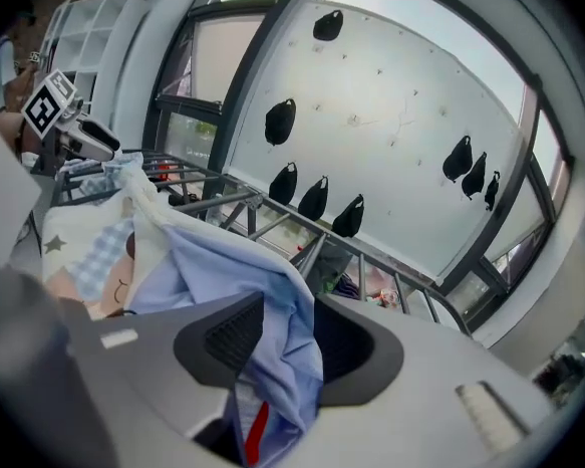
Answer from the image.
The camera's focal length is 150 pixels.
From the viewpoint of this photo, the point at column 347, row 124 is 60.2cm away.
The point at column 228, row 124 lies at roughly 65.4cm from the camera.
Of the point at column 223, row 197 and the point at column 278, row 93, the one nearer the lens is the point at column 223, row 197.
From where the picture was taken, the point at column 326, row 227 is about 86.2cm away.
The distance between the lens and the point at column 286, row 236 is 96.3cm.
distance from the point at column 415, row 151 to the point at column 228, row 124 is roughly 97.9cm
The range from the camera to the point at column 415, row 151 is 55.8cm.
